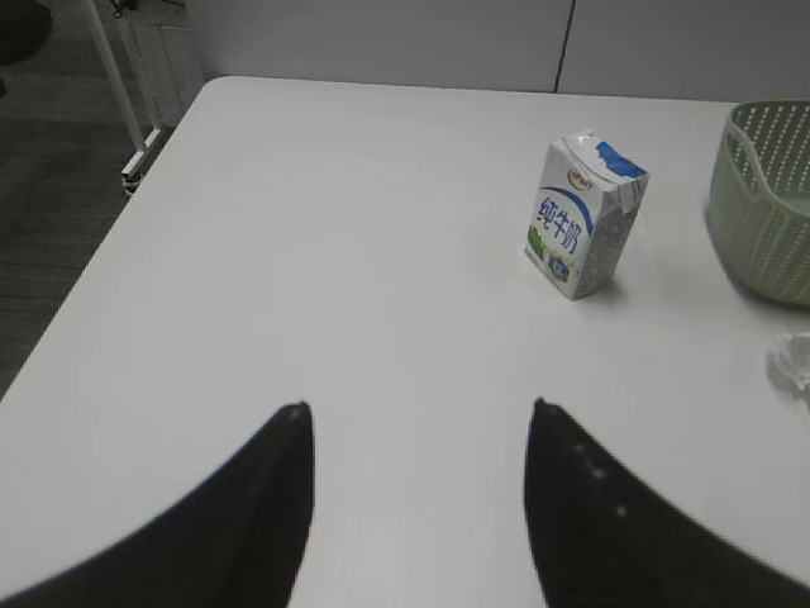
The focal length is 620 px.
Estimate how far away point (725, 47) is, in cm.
67.7
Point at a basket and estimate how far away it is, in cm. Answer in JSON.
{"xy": [757, 214], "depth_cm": 44.1}
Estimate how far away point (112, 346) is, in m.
0.442
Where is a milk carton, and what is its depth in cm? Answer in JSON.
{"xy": [591, 189], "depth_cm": 42.1}
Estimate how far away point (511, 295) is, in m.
0.485
